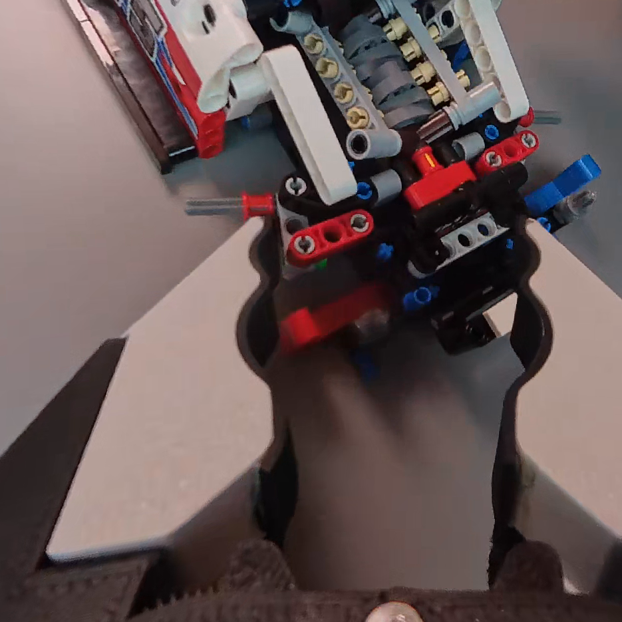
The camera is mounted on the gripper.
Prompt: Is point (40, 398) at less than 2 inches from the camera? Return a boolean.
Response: False

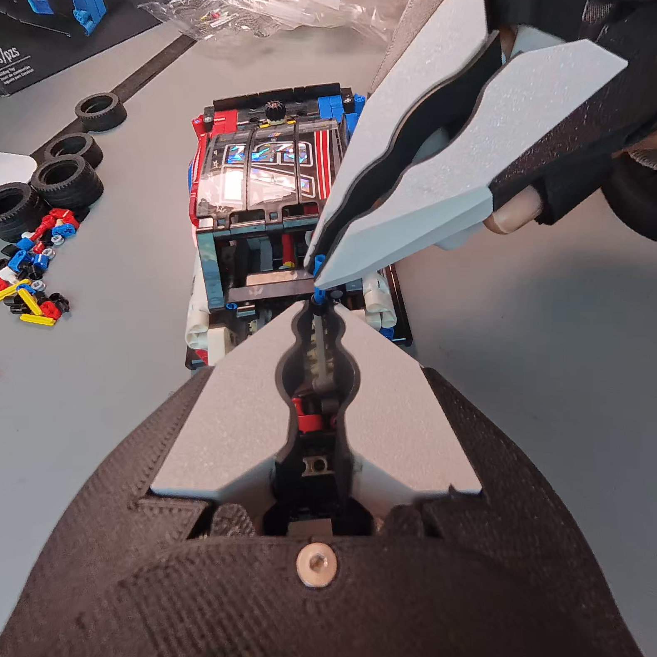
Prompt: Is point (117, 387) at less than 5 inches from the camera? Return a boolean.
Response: False

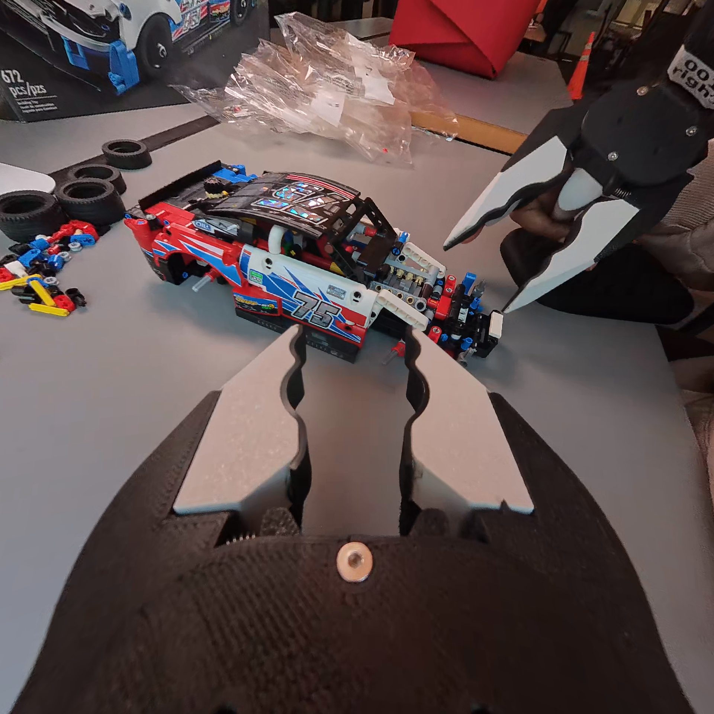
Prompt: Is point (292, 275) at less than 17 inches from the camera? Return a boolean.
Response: True

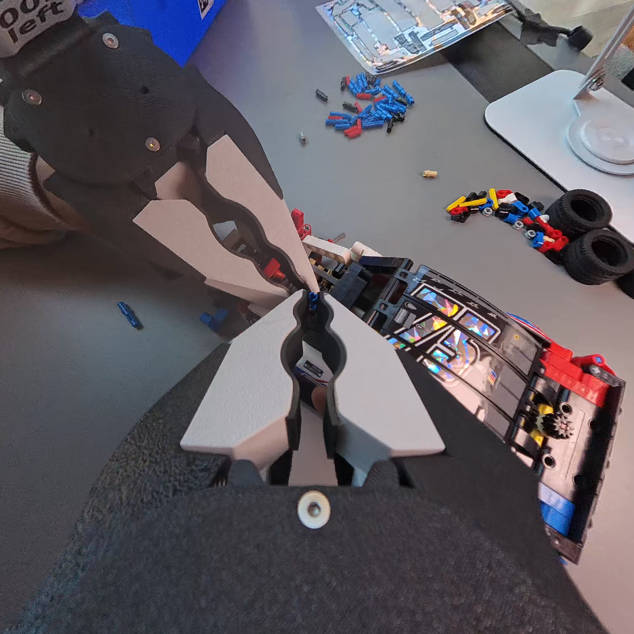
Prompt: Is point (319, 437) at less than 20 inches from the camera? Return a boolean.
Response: True

